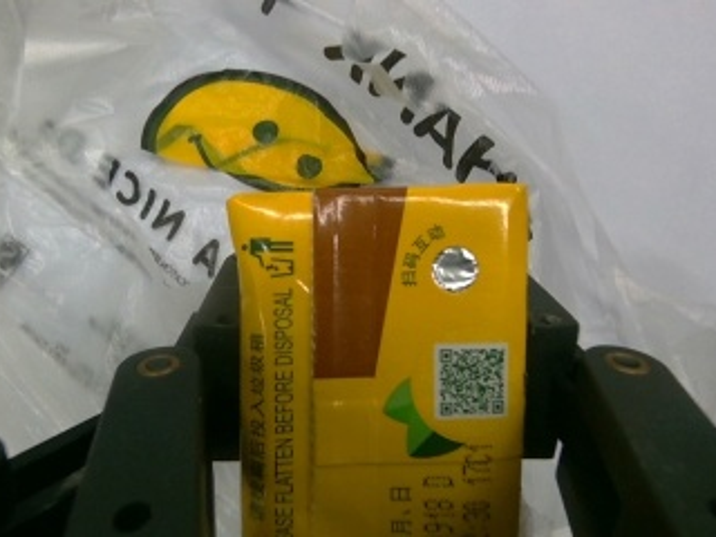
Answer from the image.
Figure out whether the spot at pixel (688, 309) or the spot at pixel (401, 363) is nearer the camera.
the spot at pixel (401, 363)
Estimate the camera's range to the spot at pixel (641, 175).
8.9in
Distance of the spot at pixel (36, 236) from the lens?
8.3in
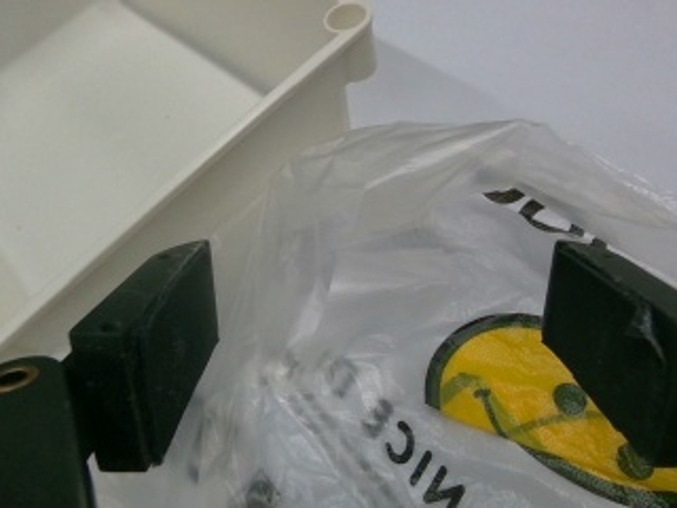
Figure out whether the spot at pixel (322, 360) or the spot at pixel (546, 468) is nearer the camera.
the spot at pixel (546, 468)
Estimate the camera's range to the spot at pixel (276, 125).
6.8in
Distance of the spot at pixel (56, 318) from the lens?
6.0in
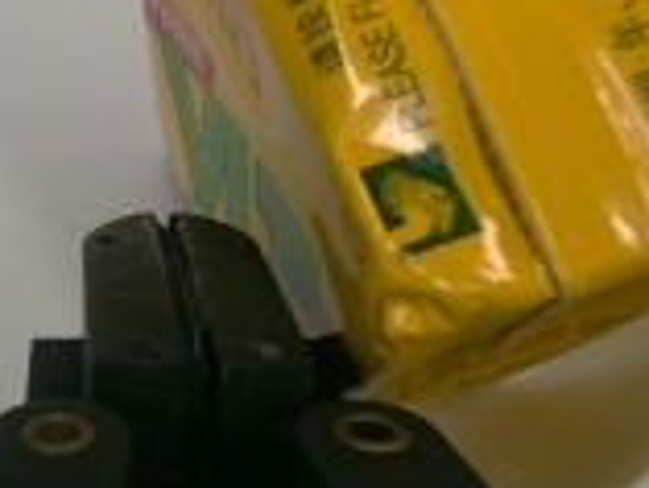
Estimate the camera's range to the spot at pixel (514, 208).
3.5in
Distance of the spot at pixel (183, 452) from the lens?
3.2in
